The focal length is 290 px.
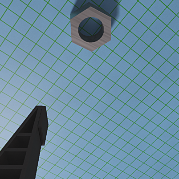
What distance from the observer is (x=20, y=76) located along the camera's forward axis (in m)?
0.26

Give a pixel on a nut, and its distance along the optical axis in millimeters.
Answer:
[95,38], 240 millimeters

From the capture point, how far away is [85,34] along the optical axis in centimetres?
24.8

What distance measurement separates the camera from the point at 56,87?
271 mm

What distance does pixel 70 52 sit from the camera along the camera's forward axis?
0.26m

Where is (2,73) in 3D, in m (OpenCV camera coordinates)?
(-0.079, -0.015, 0.260)

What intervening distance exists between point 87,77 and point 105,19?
2.45 inches

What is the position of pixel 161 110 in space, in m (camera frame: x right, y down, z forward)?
(0.073, 0.021, 0.293)

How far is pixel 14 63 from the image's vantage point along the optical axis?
0.841ft

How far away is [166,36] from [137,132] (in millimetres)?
107

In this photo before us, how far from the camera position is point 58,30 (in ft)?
0.80

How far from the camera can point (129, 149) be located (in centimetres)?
31.4

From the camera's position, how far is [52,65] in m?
0.26
